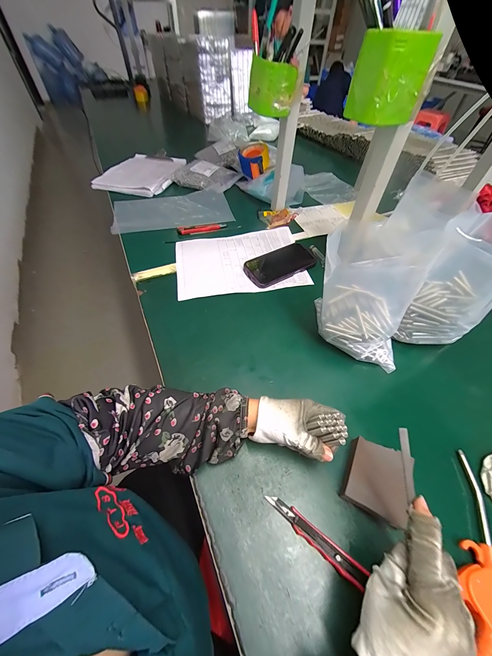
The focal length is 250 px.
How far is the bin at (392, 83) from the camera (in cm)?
32.5
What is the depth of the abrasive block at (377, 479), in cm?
30.4
